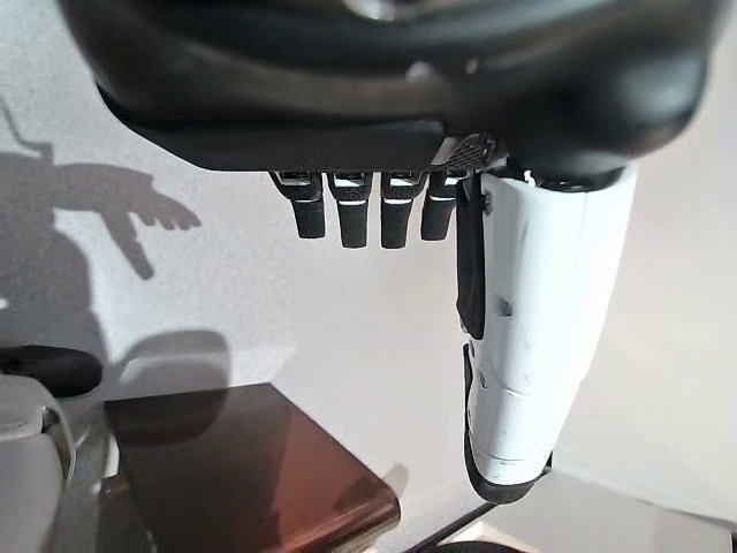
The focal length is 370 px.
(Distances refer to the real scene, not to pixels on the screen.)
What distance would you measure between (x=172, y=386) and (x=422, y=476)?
782 millimetres

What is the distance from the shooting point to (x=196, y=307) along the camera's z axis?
2.009 feet

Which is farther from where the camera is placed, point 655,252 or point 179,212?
point 655,252

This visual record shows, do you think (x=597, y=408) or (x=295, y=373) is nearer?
(x=295, y=373)

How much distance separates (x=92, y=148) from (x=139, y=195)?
81 mm

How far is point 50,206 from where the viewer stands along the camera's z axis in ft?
1.57

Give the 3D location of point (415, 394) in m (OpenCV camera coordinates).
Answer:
(0.106, 0.349, 1.027)

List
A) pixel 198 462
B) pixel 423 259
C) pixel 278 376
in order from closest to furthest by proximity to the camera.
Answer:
pixel 198 462 < pixel 278 376 < pixel 423 259

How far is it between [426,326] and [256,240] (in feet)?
1.84

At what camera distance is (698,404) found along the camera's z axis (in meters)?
1.34

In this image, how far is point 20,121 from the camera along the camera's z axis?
453 mm

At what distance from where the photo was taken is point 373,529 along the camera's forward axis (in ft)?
1.41

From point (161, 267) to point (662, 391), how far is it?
1.74m

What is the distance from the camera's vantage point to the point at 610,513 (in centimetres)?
141.7

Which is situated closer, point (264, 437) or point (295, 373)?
point (264, 437)

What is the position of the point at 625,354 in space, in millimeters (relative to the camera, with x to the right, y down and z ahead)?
(1012, 342, 1481)

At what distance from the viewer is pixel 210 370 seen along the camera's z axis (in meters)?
0.63

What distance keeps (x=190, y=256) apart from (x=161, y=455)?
29.9cm

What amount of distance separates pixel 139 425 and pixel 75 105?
0.44 meters

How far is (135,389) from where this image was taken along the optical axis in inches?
21.79

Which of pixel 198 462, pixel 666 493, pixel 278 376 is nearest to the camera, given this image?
pixel 198 462

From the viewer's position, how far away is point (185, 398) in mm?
590

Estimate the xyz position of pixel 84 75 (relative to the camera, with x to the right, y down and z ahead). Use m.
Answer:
(-0.400, -0.266, 0.497)
